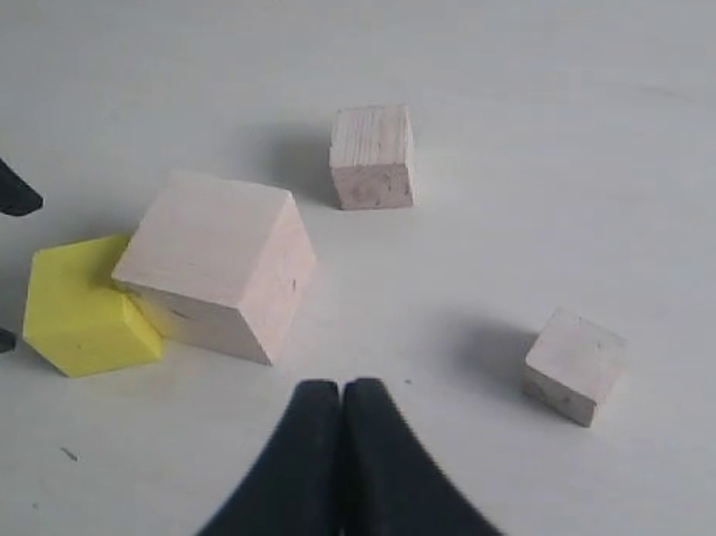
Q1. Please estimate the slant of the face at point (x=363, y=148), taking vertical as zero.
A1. 89 deg.

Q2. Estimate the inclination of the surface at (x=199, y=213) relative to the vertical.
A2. 90 deg.

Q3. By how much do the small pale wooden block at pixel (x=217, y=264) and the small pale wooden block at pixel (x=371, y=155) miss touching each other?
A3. 4 centimeters.

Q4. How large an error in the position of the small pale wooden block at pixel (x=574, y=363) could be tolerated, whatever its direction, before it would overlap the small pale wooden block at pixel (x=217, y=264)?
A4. 14 centimeters.

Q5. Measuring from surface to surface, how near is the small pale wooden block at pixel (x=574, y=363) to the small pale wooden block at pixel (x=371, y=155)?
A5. 13 centimeters.

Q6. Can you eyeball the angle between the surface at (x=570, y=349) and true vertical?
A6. 89 deg.

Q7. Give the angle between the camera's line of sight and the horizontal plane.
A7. 58 deg.

